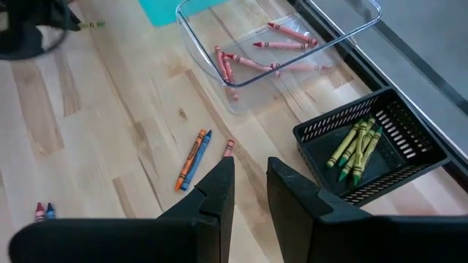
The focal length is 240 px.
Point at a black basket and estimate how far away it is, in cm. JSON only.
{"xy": [408, 154], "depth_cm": 31.7}
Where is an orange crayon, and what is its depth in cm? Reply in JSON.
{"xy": [191, 159], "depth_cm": 32.7}
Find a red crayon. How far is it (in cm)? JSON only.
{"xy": [280, 28], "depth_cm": 41.4}
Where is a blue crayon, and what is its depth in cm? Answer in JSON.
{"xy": [189, 177], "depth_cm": 31.7}
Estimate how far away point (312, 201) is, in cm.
6.7
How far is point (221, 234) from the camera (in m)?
0.06
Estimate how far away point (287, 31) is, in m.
0.41
